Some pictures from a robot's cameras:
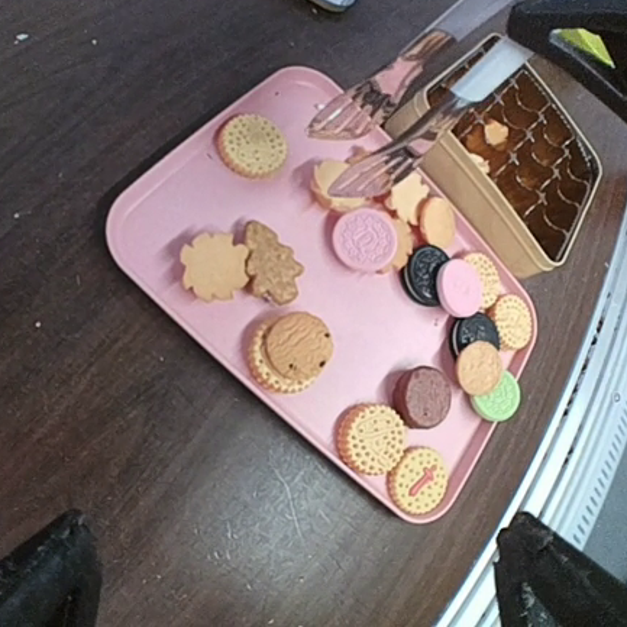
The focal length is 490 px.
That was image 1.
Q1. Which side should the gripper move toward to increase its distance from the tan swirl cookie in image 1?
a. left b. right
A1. b

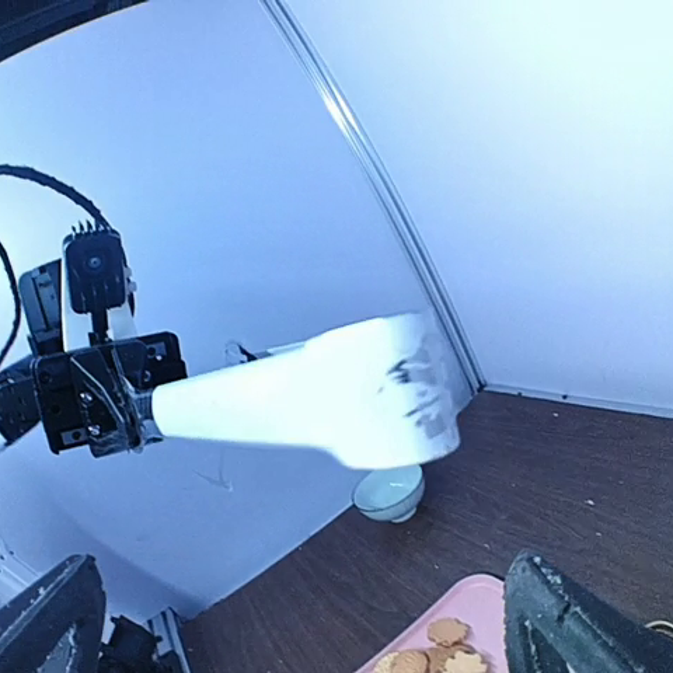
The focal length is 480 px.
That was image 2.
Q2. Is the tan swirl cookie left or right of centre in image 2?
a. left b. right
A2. b

